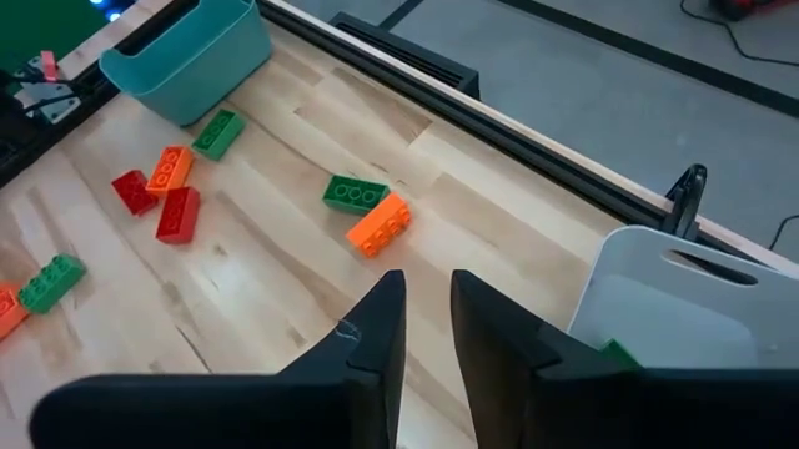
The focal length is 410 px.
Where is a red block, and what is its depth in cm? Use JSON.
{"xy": [181, 205], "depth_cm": 46.5}
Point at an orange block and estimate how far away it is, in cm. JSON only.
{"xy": [383, 223], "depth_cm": 38.7}
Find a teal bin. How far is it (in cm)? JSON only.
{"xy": [201, 57], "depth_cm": 49.3}
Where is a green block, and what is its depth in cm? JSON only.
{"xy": [220, 132], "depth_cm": 50.5}
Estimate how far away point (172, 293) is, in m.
0.440
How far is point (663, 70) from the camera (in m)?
1.414
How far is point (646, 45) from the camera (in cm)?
147.5
